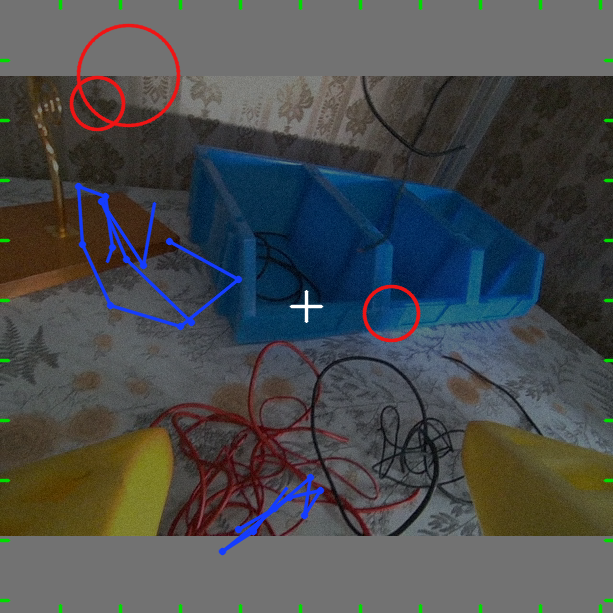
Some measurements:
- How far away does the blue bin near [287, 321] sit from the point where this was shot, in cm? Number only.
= 34.4
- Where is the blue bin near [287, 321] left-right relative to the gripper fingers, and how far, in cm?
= left 2.3
